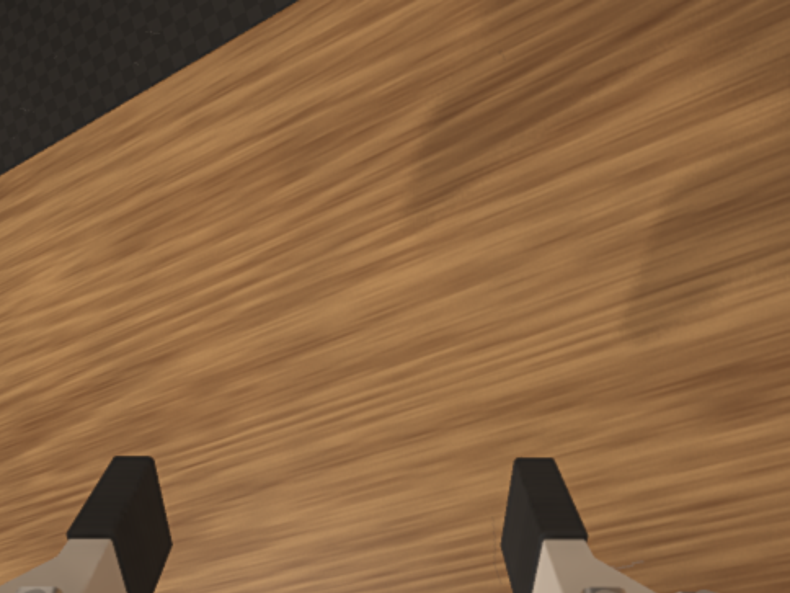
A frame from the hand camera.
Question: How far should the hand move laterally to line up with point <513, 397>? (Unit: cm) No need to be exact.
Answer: 5 centimeters right

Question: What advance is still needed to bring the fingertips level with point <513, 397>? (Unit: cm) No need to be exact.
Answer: 4 centimeters

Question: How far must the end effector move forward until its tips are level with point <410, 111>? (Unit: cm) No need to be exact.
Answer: 9 centimeters

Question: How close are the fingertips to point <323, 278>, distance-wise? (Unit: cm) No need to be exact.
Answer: 8 centimeters

